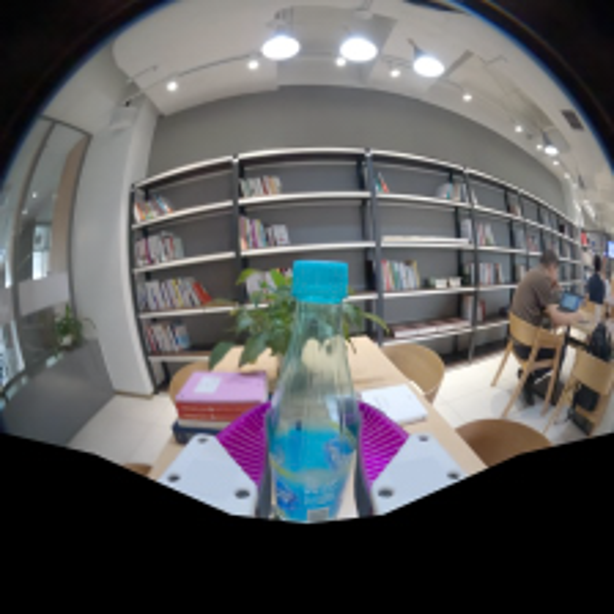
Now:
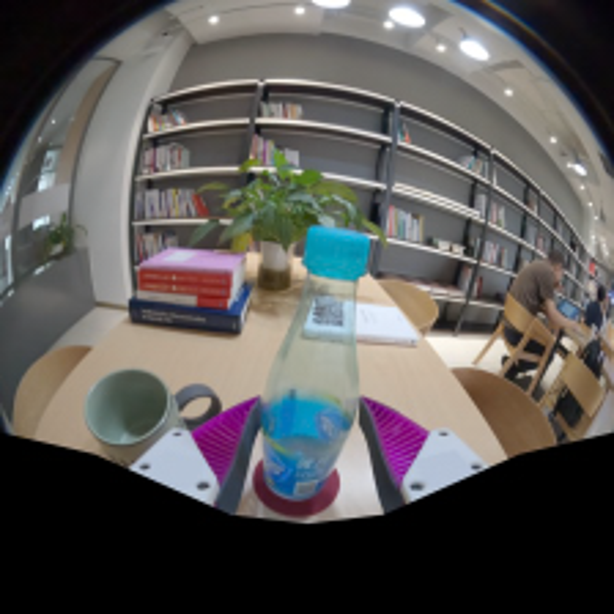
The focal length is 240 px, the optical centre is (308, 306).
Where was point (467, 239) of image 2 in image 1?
[461, 269]
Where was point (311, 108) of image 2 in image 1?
[288, 177]
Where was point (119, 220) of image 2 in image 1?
[124, 312]
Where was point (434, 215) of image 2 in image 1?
[425, 256]
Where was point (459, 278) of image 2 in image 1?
[461, 308]
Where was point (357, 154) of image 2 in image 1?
[341, 216]
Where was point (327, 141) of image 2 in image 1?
[310, 208]
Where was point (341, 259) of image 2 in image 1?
moved
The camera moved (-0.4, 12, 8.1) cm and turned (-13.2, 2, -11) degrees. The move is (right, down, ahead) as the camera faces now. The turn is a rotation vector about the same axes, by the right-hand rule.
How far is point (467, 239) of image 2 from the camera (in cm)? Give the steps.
In image 1: (461, 269)
Lens distortion: too large to triangulate
Depth by eye ~ 198.7 cm
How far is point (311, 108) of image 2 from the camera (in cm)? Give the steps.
In image 1: (288, 177)
Lens distortion: too large to triangulate
Depth by eye ~ 152.4 cm
